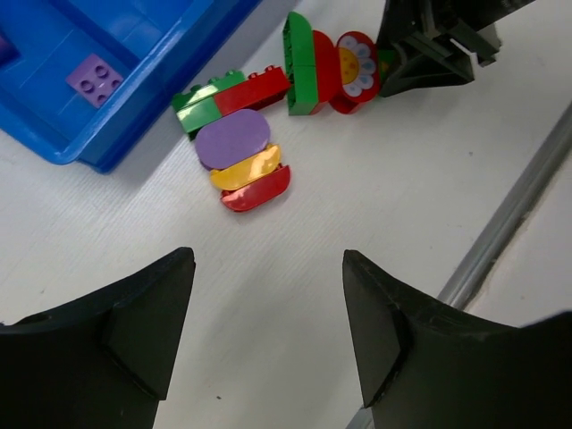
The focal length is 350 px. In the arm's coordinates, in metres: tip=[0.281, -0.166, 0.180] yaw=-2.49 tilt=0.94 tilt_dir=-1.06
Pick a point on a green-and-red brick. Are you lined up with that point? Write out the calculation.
Green-and-red brick: pixel (232, 96)
Going straight down, the gripper lands at: (239, 244)
Gap right in the image ≈ -0.009 m
Gap up in the image ≈ 0.120 m
Image right, in the arm's axes = (cos(yaw), sin(yaw)) = (cos(-2.49), sin(-2.49)) = (-0.795, -0.606)
Image up, in the arm's axes = (-sin(yaw), cos(yaw)) = (0.606, -0.795)
Move = gap right · image right + gap up · image up = -0.009 · (-0.795, -0.606) + 0.120 · (0.606, -0.795) = (0.080, -0.090) m
Target = tip + move = (0.281, -0.166) + (0.080, -0.090) = (0.361, -0.256) m
Length of the move = √(0.080² + (-0.090)²) = 0.120 m
Lined up (within 0.02 m)? 0.120 ≥ 0.02, so no
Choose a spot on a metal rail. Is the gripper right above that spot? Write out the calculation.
Metal rail: pixel (509, 214)
Going straight down, the gripper lands at: (239, 244)
Gap right in the image ≈ 0.284 m
Gap up in the image ≈ 0.029 m
Image right, in the arm's axes = (cos(yaw), sin(yaw)) = (cos(-2.49), sin(-2.49)) = (-0.795, -0.606)
Image up, in the arm's axes = (-sin(yaw), cos(yaw)) = (0.606, -0.795)
Move = gap right · image right + gap up · image up = 0.284 · (-0.795, -0.606) + 0.029 · (0.606, -0.795) = (-0.208, -0.195) m
Target = tip + move = (0.281, -0.166) + (-0.208, -0.195) = (0.073, -0.361) m
Length of the move = √((-0.208)² + (-0.195)²) = 0.285 m
Lined up (within 0.02 m)? 0.285 ≥ 0.02, so no
